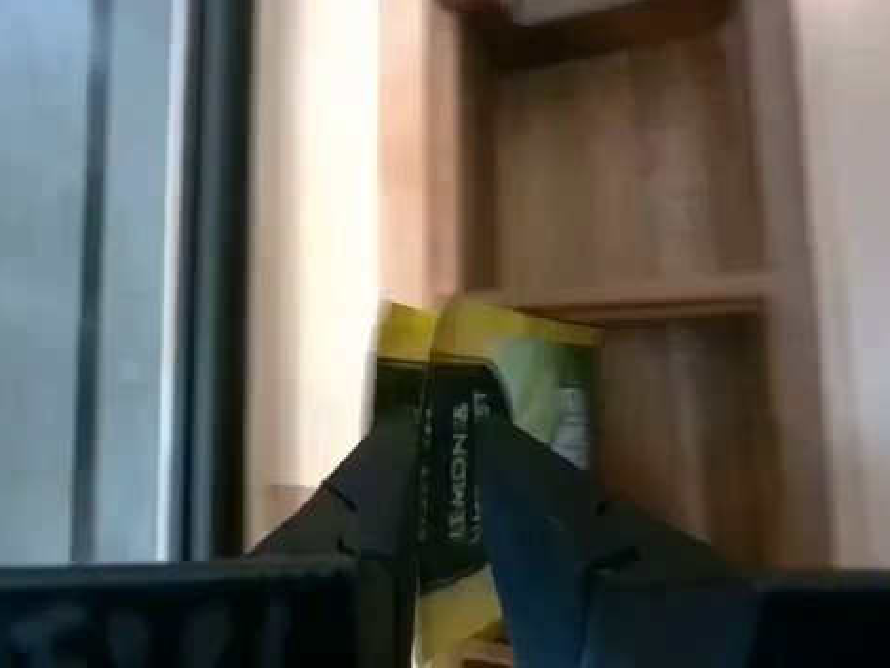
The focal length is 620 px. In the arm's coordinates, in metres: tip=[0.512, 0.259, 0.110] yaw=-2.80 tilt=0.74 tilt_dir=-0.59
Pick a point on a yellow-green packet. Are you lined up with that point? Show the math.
Yellow-green packet: at (516, 394)
Where the gripper would land, going straight down: (453, 438)
Offset right in the image ≈ 0.004 m
Offset up in the image ≈ 0.009 m
Image right, in the arm's axes = (cos(yaw), sin(yaw)) = (cos(-2.80), sin(-2.80)) = (-0.942, -0.335)
Image up, in the arm's axes = (-sin(yaw), cos(yaw)) = (0.335, -0.942)
Move = offset right × image right + offset up × image up = 0.004 × (-0.942, -0.335) + 0.009 × (0.335, -0.942) = (-0.001, -0.010) m
Target = tip + move = (0.512, 0.259) + (-0.001, -0.010) = (0.511, 0.249) m
Distance to move = √((-0.001)² + (-0.010)²) = 0.010 m
Lined up (within 0.02 m)? 0.010 < 0.02, so yes
